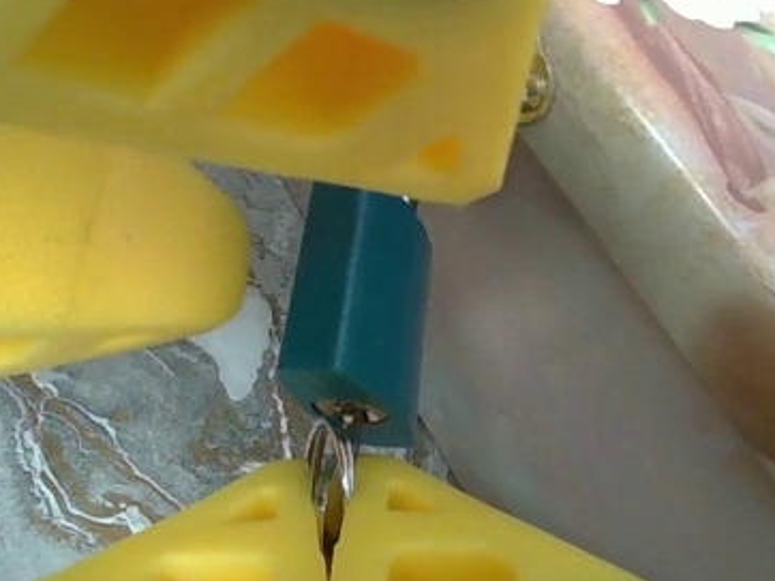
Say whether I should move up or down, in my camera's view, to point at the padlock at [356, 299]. Up
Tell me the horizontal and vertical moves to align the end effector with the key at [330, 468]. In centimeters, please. 0.0 centimeters to the right, 0.8 centimeters up
